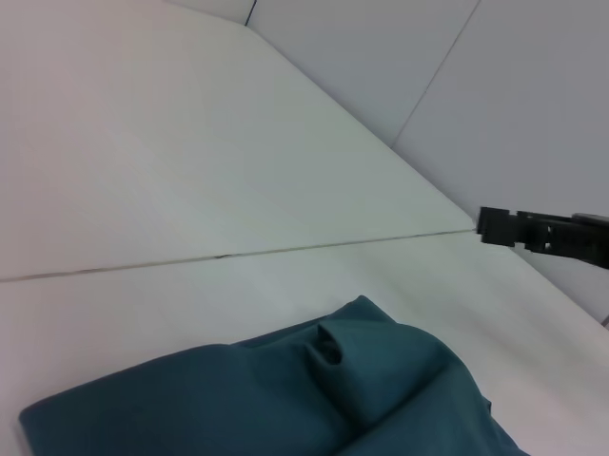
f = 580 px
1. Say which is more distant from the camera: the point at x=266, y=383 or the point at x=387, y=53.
point at x=387, y=53
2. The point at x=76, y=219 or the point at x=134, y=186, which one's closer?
point at x=76, y=219
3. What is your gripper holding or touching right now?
It doesn't appear to be holding or touching anything.
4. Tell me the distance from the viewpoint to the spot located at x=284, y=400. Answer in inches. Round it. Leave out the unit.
13
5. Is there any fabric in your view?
Yes, there is.
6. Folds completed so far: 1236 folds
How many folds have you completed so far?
1236 folds
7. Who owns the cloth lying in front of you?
I can't tell from the photo who owns it.
